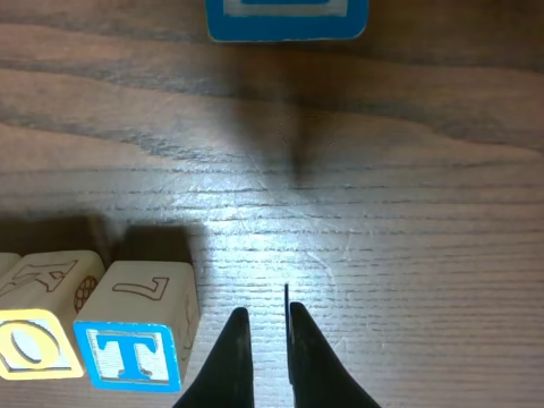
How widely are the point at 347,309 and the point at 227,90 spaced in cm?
9.0

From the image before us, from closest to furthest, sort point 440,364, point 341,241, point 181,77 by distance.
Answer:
1. point 181,77
2. point 341,241
3. point 440,364

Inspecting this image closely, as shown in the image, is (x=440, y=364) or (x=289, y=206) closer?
(x=289, y=206)

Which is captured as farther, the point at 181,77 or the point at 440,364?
the point at 440,364

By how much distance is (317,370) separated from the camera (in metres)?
0.063

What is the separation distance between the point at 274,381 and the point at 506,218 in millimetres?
109

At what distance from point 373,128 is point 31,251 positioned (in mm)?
127

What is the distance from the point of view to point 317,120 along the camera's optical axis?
107mm

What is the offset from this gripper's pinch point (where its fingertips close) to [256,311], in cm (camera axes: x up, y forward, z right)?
(-0.6, 4.5, -0.2)

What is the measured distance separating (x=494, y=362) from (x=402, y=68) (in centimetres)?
12.3

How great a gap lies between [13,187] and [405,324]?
14.8cm

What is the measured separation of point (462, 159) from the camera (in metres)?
0.111

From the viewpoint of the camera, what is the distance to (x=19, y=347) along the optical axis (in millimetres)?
111

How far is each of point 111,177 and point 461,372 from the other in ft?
0.506

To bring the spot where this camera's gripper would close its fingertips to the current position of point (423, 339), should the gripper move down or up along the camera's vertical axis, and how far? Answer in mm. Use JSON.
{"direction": "down", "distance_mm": 18}

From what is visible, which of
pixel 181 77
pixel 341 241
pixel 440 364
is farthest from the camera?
pixel 440 364

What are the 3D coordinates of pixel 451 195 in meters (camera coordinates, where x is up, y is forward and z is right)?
(0.003, 0.117, 0.056)

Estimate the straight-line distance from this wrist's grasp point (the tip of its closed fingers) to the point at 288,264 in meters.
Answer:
0.039

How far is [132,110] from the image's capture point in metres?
0.107

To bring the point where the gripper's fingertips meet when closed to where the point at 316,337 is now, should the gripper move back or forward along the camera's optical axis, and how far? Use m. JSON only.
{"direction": "back", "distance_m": 0.019}

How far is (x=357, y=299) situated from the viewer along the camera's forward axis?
0.136 metres

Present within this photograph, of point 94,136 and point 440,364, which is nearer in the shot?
point 94,136

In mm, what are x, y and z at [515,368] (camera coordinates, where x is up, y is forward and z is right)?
(-66, 150, 97)

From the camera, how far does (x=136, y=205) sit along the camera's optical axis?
12.1 cm

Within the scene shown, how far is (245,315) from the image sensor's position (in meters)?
0.089

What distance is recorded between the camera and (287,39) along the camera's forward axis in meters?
0.070

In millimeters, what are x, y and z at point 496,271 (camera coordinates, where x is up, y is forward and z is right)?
(-23, 129, 78)
